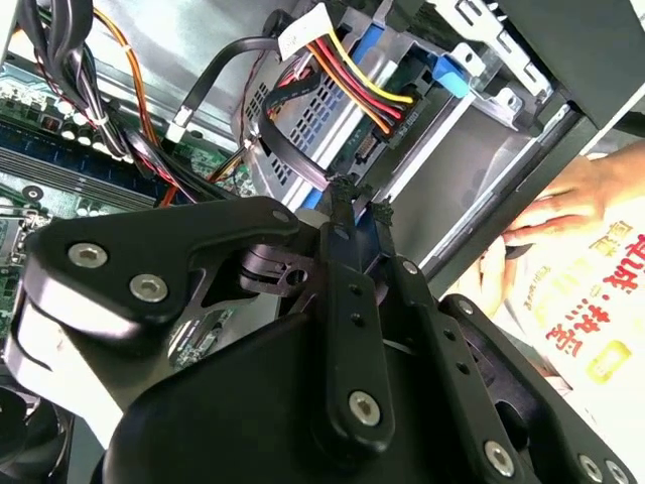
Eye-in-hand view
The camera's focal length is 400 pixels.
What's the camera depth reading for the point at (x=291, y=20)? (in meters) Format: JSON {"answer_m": 0.245}
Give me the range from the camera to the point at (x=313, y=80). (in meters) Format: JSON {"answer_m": 0.202}
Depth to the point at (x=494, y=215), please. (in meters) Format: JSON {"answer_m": 0.205}
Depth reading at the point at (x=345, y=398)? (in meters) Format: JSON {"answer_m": 0.063}
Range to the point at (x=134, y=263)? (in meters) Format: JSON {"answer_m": 0.072}
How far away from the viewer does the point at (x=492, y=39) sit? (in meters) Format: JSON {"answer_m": 0.147}
